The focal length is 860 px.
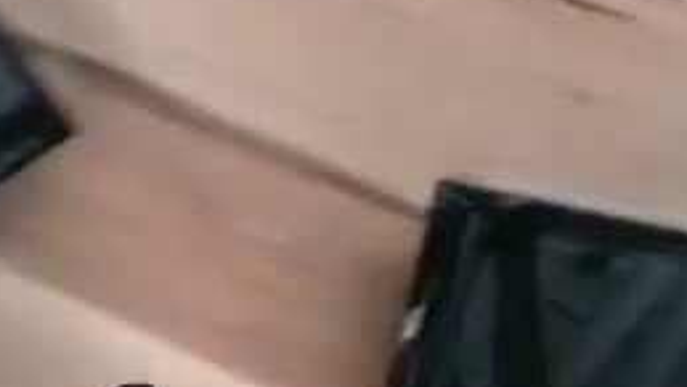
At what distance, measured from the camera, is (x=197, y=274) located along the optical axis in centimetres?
14.7

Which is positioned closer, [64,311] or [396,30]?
[396,30]

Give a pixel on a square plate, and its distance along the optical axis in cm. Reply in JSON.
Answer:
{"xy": [632, 364], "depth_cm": 14.0}

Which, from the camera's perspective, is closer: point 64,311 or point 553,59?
point 553,59

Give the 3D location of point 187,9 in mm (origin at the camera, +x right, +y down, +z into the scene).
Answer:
(-24, -27, 129)

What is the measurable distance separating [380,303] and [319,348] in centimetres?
1.4

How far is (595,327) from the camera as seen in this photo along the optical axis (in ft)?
0.456

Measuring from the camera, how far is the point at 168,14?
0.426ft

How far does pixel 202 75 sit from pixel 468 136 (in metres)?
0.041

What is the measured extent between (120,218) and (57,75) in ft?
0.085

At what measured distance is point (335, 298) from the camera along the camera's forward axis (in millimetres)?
145

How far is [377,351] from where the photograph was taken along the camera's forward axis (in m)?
0.147

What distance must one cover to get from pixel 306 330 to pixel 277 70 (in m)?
0.045

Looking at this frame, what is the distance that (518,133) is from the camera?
130 millimetres

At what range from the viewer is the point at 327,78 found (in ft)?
0.429

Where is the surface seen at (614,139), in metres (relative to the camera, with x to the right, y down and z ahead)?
(0.038, -0.007, 0.128)

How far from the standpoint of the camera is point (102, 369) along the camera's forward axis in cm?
15.7

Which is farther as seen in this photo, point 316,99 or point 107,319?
point 107,319
